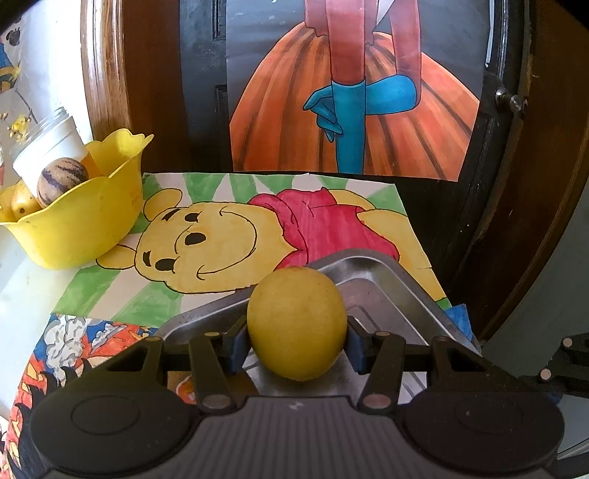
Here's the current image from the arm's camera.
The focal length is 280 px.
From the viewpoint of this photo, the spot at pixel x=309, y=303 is 12 cm away.
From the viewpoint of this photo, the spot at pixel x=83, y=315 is 19 cm away.
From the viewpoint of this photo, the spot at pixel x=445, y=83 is 46 cm away.
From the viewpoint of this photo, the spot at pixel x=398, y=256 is 27 cm away.
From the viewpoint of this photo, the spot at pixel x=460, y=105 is 50 cm away.
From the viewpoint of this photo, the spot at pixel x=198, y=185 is 35 cm away.
